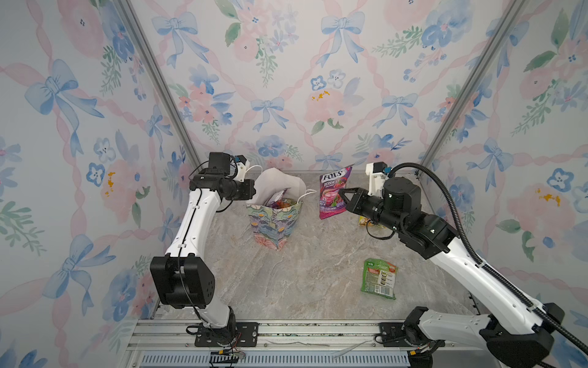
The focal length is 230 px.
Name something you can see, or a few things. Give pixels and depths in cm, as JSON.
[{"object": "floral paper gift bag", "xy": [273, 226], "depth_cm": 82.5}, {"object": "green snack packet", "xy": [379, 276], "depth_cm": 87.4}]
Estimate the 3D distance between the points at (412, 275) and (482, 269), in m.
0.502
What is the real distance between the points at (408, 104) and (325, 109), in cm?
35.6
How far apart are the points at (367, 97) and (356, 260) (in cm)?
67.6
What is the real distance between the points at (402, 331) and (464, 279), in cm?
43.0
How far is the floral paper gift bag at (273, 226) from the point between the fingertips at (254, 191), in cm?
14.3
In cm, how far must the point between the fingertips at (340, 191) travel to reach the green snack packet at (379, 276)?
42.8
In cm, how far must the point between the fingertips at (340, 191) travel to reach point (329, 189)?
4.4
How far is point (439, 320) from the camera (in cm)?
59.6
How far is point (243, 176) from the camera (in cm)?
74.3
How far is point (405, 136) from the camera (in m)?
1.098
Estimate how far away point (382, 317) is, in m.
0.794
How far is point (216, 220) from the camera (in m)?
1.041
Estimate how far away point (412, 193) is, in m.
0.454
